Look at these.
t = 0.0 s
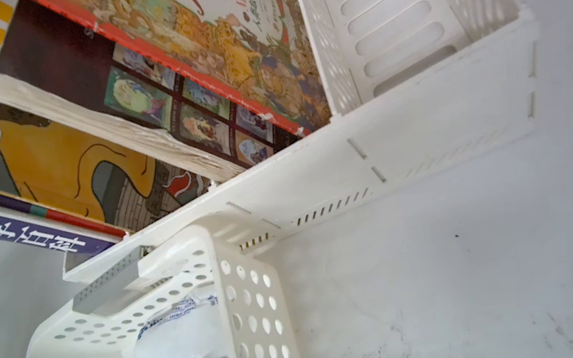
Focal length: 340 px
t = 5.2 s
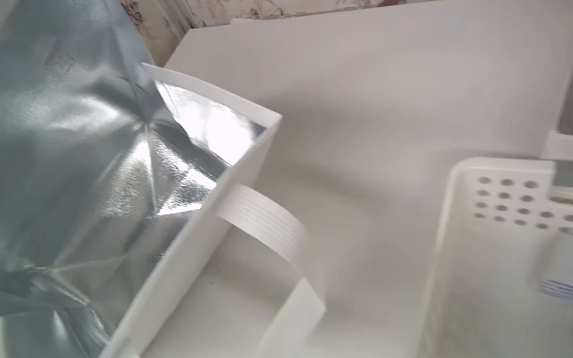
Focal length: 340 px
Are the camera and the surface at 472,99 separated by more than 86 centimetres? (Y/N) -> N
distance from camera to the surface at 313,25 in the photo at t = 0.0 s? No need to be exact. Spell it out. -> twenty-one centimetres
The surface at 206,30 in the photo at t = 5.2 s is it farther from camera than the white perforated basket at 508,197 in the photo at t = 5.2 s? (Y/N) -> Y
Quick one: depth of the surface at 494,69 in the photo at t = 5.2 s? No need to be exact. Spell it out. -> forty-three centimetres
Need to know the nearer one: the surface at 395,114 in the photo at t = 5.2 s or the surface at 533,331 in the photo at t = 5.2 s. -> the surface at 533,331 in the photo at t = 5.2 s
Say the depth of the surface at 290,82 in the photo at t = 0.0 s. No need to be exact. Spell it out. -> twenty-three centimetres
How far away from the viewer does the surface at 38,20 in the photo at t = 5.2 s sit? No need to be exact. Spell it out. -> twenty centimetres
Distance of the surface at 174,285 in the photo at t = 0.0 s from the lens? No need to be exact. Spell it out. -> twenty-four centimetres
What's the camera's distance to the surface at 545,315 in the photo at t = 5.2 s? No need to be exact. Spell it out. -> twenty-eight centimetres
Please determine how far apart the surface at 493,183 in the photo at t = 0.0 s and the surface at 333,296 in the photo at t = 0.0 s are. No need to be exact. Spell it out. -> eleven centimetres
